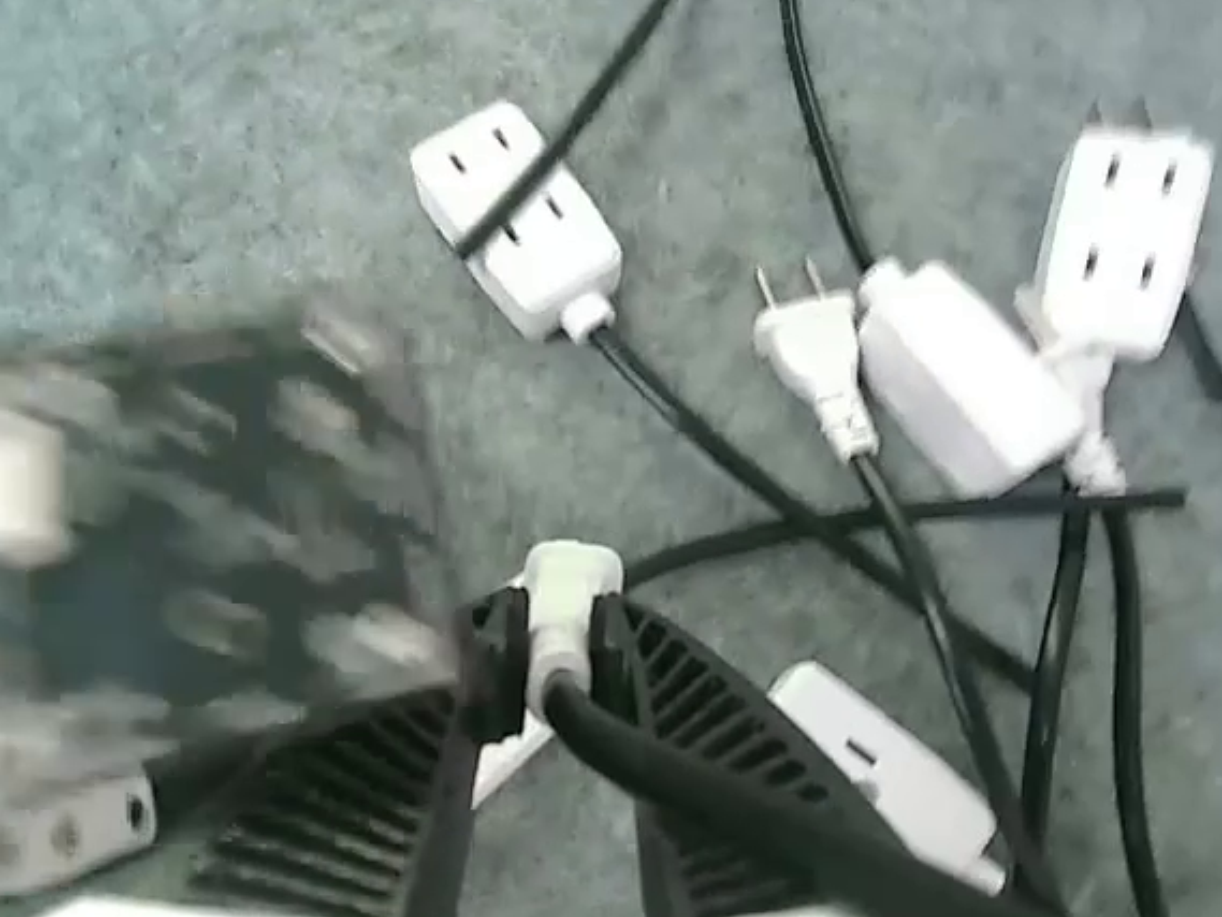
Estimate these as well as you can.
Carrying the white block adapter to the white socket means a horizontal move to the left in the frame.
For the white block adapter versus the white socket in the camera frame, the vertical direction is down.
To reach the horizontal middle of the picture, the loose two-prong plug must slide left.
